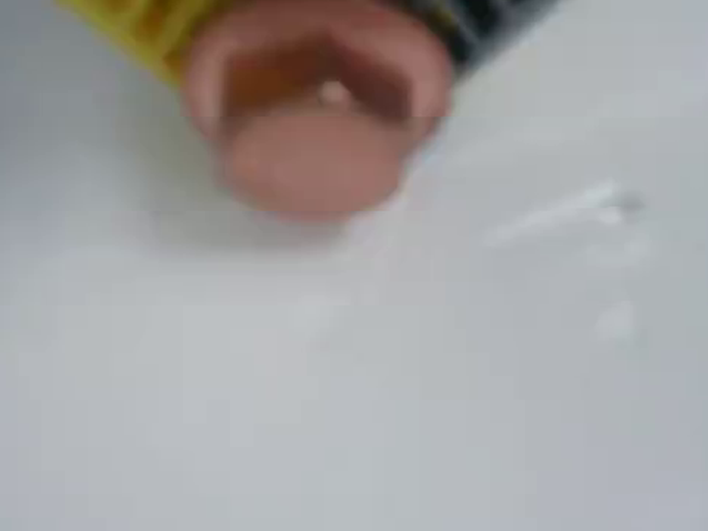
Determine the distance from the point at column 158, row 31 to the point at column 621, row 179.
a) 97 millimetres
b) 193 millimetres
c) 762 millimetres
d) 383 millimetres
a
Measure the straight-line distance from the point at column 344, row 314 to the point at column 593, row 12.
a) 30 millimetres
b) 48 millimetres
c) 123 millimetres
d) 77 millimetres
d
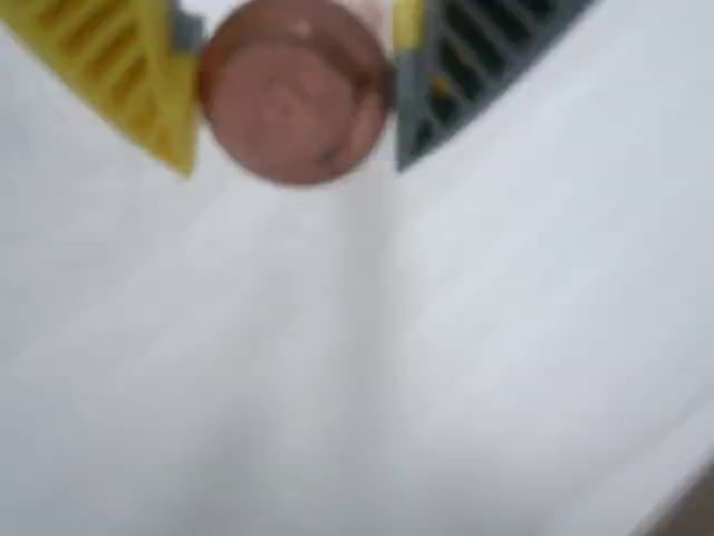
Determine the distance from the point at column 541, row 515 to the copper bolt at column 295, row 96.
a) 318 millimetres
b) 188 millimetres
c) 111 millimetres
b
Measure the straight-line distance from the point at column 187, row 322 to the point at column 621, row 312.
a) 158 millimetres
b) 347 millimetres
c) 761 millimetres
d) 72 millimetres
a
